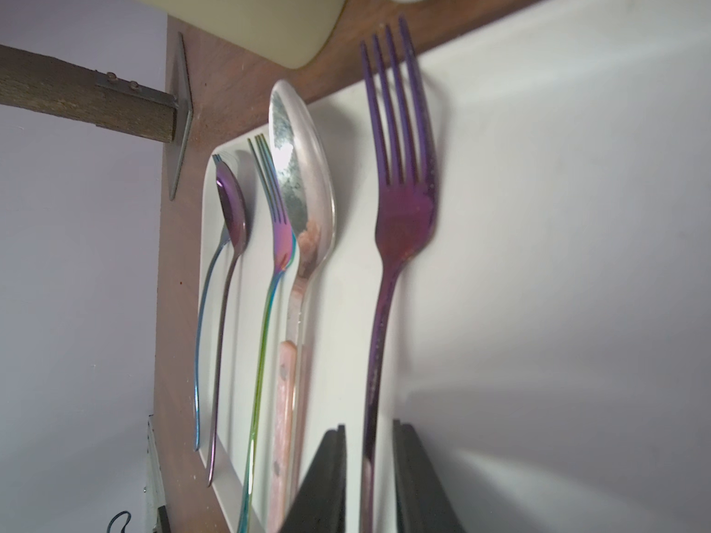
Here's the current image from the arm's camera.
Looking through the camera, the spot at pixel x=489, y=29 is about 6.9 centimetres away.
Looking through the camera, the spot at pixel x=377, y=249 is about 9.8 centimetres away.
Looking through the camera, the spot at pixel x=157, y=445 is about 59.7 centimetres away.
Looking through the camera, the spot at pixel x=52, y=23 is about 49.0 centimetres away.
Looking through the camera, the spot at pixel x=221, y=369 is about 25.0 centimetres away.
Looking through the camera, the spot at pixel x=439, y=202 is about 8.6 centimetres away.
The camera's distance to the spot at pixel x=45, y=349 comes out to 56.3 centimetres.
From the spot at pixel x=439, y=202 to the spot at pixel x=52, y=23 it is 71.7 centimetres.
